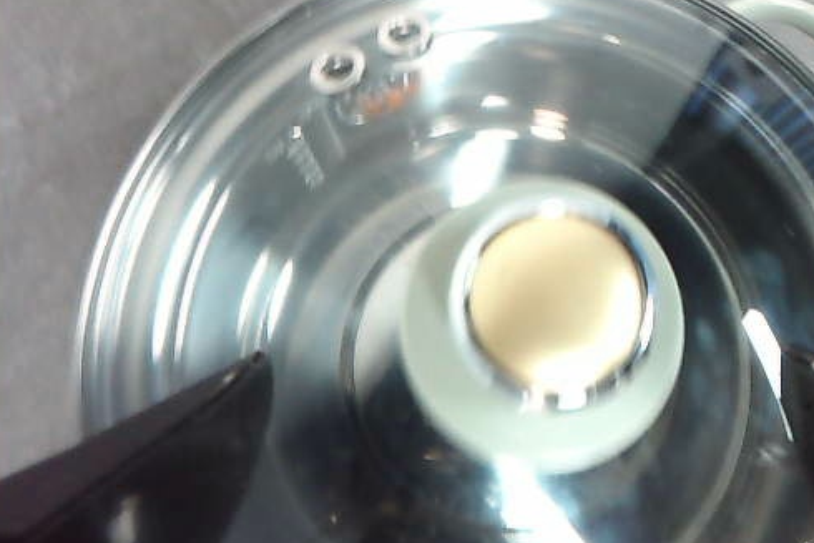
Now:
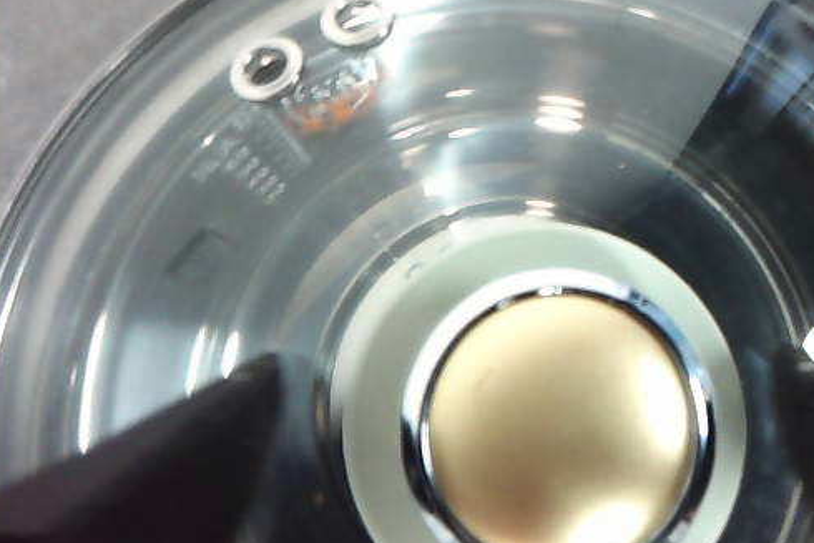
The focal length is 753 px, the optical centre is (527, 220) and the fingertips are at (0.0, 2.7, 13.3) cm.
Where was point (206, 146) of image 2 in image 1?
[285, 132]
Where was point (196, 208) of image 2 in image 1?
[265, 182]
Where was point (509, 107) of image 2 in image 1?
[509, 116]
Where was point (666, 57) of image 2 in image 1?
[636, 79]
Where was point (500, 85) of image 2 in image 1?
[504, 97]
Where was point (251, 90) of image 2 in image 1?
[326, 85]
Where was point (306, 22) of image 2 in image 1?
[367, 36]
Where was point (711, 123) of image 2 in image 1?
[674, 138]
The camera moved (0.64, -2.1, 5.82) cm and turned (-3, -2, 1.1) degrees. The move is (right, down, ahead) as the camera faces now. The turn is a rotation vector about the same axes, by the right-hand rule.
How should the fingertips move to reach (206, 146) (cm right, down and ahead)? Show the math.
Same point in image 1: (285, 132)
Lens distortion: small
With the camera's turn undone = (285, 132) rotated by (3, 2, -1.1) degrees = (310, 97)
Parallax in x = 310 - 206 = 104 px
Pixels from centre = 310 - 527 = -217 px
Depth = (focal length × move right - pixels from centre × move ahead) / parallax = (753 × 0.64 - (-217) × 5.82) / 104 = (481.92 - (-1262.94)) / 104 = 1744.86 / 104 = 16.8 cm
Right of the camera = (x - centre x) × depth / focal length = (206 - 527) × 16.8 / 753 = -7.2 cm
Down from the camera = (y - centre y) × depth / focal length = (146 - 220) × 16.8 / 753 = -1.7 cm
From the fingertips = (right, down, depth) - fingertips = (-7.2, -1.7, 16.8) - (0.0, 2.7, 13.3) = (-7.2, -4.4, 3.5) cm
Between the fingers? no
